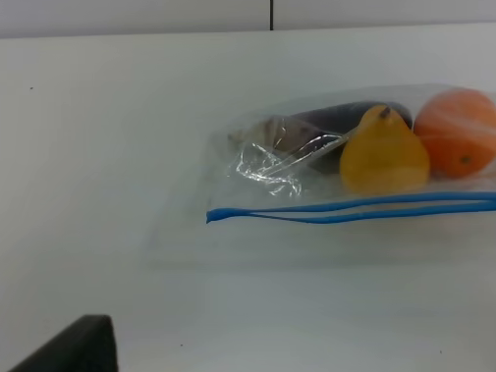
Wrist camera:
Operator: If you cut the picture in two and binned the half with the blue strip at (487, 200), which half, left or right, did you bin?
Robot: right
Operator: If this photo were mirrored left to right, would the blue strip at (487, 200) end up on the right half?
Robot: no
